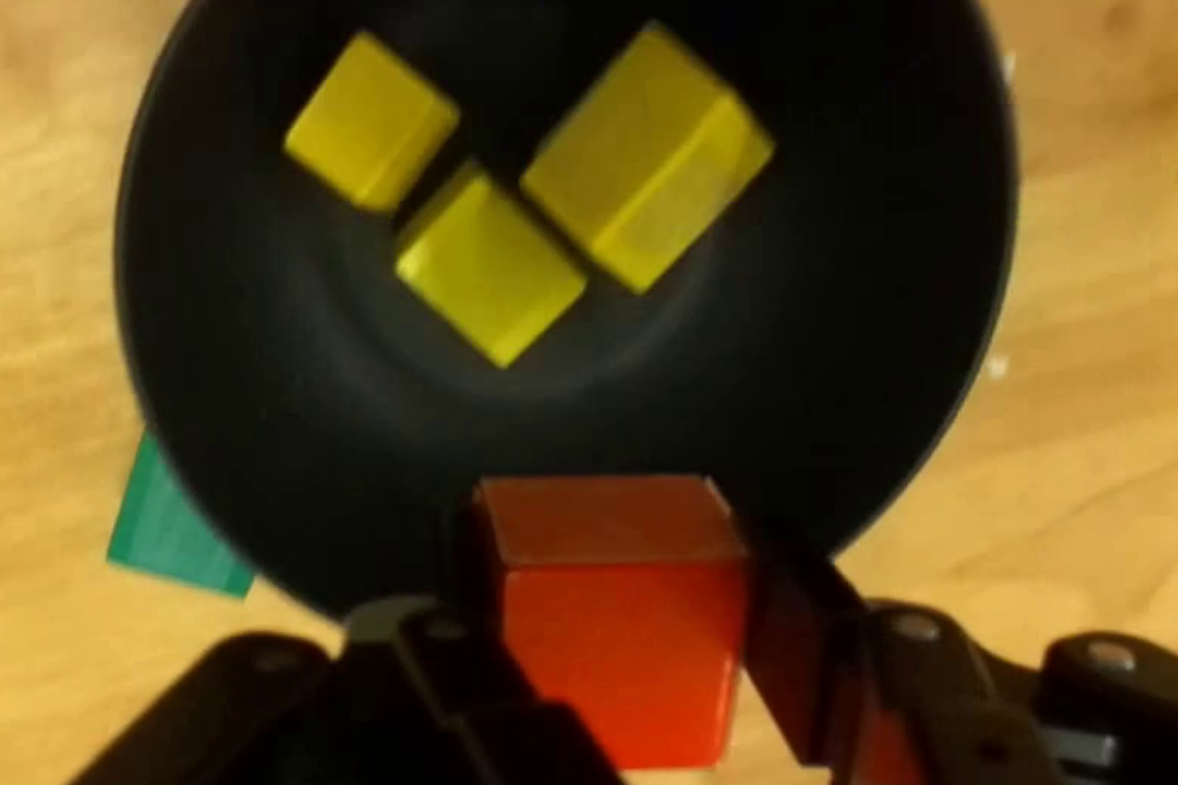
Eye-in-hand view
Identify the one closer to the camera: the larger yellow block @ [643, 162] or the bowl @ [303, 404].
The larger yellow block.
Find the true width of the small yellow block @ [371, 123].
28 mm.
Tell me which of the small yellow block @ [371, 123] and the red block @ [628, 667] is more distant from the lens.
The small yellow block.
